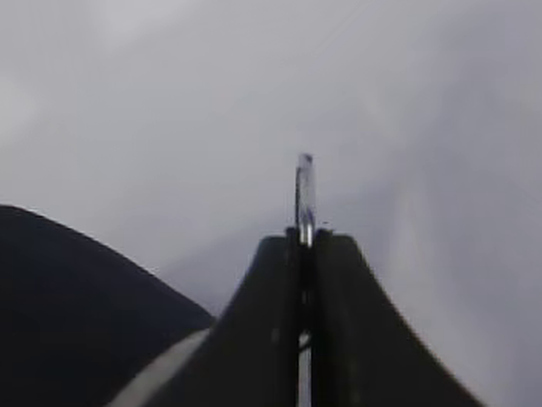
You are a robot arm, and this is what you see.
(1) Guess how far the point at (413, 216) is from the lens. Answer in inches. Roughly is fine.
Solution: The camera is 14in from the point at (413, 216).
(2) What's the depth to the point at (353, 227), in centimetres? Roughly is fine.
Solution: The camera is 34cm from the point at (353, 227).
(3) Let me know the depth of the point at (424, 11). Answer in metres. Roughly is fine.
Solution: It's about 0.37m away.
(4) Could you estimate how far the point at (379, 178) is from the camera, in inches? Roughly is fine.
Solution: It's 14in away.
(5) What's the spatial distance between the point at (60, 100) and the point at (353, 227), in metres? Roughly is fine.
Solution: Somewhere around 0.16m.
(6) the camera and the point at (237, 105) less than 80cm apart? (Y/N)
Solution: Y.
